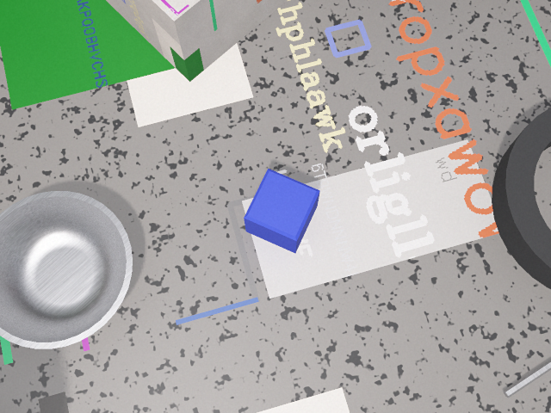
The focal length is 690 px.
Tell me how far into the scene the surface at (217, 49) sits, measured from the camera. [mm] 385 millimeters
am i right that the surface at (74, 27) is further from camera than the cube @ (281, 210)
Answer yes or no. yes
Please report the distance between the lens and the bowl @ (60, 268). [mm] 355 millimeters
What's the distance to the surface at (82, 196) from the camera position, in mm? 344 millimeters
